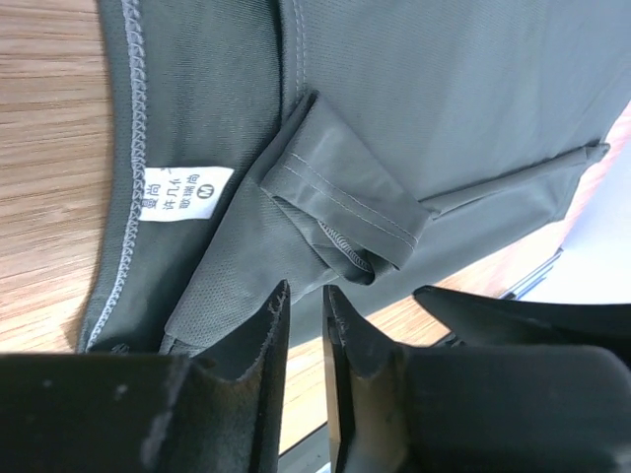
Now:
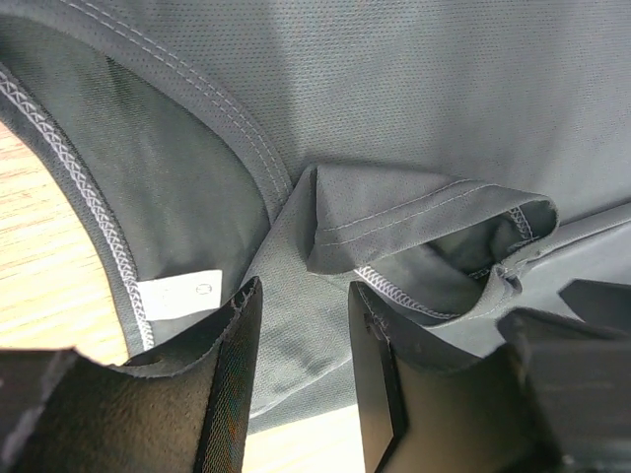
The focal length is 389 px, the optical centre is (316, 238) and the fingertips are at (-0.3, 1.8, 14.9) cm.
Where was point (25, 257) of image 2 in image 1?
[26, 102]
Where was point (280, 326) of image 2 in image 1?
[257, 253]
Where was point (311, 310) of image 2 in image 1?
[279, 242]
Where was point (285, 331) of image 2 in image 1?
[259, 260]
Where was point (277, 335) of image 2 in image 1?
[254, 262]
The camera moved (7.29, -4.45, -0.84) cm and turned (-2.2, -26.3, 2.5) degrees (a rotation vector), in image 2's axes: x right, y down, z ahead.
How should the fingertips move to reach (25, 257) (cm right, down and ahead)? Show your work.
Same point in image 1: (26, 102)
Lens distortion: small
Corrected for the turn = (26, 102) rotated by (2.2, 26.3, -2.5) degrees = (238, 119)
Disparity in x = 238 − 25 = 213 px
Pixels from centre = 238 − 316 = -78 px
Depth = (focal length × move right − pixels from centre × move ahead) ÷ disparity = (389 × 7.29 − (-78) × (-0.84)) ÷ 213 = (2835.81 − 65.52) ÷ 213 = 2770.29 ÷ 213 = 13.0 cm
Right of the camera ≈ -9.9 cm
Down from the camera ≈ 0.6 cm
Offset = (right, down, depth) − fingertips = (-9.9, 0.6, 13.0) − (-0.3, 1.8, 14.9) = (-9.6, -1.2, -1.9) cm
Between the fingers? no
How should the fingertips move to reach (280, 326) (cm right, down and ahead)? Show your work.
Same point in image 1: (257, 253)
Lens distortion: small
Corrected for the turn = (257, 253) rotated by (2.2, 26.3, -2.5) degrees = (440, 237)
Disparity in x = 440 − 280 = 160 px
Pixels from centre = 440 − 316 = 124 px
Depth = (focal length × move right − pixels from centre × move ahead) ÷ disparity = (389 × 7.29 − 124 × (-0.84)) ÷ 160 = (2835.81 − (-104.16)) ÷ 160 = 2939.97 ÷ 160 = 18.4 cm
Right of the camera = (x − centre x) × depth ÷ focal length = (280 − 316) × 18.4 ÷ 389 = -1.7 cm
Down from the camera = (y − centre y) × depth ÷ focal length = (326 − 238) × 18.4 ÷ 389 = 4.2 cm
Offset = (right, down, depth) − fingertips = (-1.7, 4.2, 18.4) − (-0.3, 1.8, 14.9) = (-1.4, 2.4, 3.5) cm
Between the fingers? no
